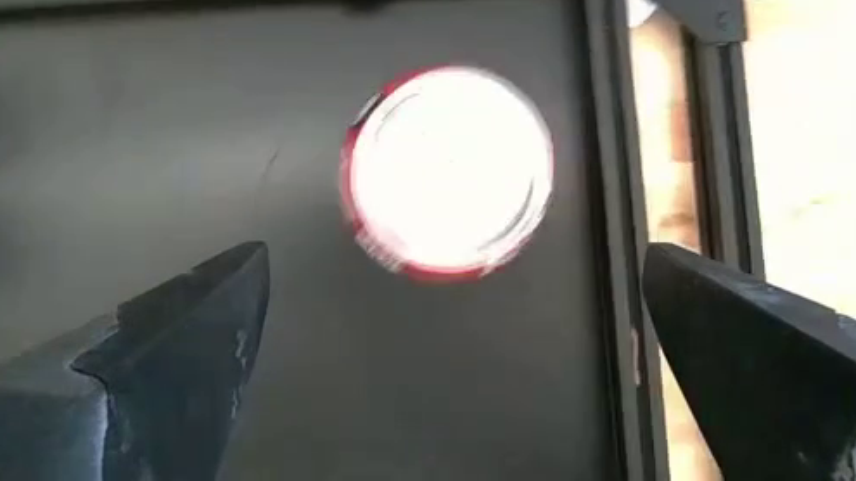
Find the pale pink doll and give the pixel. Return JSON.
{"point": null}
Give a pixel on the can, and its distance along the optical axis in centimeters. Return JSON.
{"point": [448, 173], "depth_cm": 15.5}
